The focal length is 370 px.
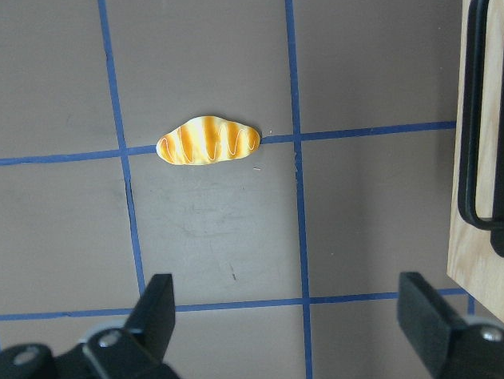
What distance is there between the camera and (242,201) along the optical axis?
525 mm

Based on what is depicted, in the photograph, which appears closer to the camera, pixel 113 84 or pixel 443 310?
pixel 443 310

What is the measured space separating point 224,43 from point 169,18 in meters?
0.076

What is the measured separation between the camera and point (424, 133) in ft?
1.624

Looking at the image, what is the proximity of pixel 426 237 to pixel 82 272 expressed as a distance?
50.2 cm

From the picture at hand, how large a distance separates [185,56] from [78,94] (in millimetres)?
155

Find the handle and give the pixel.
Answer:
(476,117)

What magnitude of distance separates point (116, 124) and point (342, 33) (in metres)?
0.322

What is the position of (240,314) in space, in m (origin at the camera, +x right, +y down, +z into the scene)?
(-0.017, 0.186, 0.560)

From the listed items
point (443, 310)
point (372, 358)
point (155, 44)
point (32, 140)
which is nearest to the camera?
point (443, 310)

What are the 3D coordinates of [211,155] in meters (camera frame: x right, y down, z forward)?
(-0.052, -0.044, 0.482)

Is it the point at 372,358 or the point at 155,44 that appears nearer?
the point at 155,44

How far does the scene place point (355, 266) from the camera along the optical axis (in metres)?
0.537

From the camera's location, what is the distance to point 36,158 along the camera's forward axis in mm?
526

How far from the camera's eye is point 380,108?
0.491 metres

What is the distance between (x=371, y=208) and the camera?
1.703 feet

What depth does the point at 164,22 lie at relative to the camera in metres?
0.483

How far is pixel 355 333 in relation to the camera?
55.8 cm
